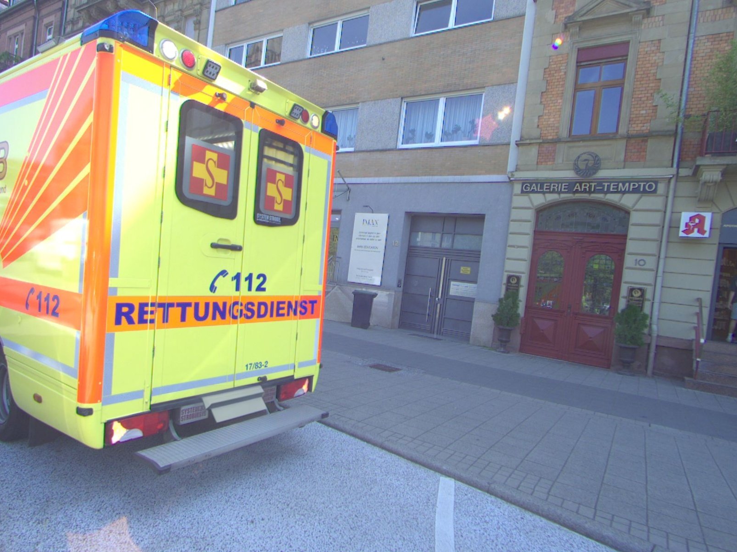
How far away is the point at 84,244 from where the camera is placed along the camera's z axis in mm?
2425

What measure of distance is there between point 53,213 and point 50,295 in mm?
478

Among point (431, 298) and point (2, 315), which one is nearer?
point (2, 315)

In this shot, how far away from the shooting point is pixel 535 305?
1233 centimetres

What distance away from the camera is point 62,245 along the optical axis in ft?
8.40

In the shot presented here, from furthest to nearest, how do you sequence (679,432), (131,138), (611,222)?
(611,222)
(679,432)
(131,138)

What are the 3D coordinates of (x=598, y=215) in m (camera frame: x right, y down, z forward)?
(5.74, -1.45, 11.70)

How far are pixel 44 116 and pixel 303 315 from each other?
225 centimetres

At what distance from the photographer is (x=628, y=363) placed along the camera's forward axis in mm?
10546

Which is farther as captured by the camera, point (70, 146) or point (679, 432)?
point (679, 432)

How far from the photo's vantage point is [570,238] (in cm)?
1200

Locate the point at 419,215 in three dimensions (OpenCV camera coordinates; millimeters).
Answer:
(1597, -1836, 14565)

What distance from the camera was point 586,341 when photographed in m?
11.6

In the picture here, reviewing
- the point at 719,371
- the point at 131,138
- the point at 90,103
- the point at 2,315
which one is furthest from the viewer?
the point at 719,371

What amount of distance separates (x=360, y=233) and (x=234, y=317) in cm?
1181

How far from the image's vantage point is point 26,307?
2870 mm

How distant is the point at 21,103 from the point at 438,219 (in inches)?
481

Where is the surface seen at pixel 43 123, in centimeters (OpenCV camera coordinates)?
(-201, -91, 275)

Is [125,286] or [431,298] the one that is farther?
[431,298]

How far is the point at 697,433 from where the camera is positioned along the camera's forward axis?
591 cm

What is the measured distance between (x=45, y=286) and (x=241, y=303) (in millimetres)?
1201

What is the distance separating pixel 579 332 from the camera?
462 inches

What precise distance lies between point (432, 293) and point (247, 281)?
11251 mm
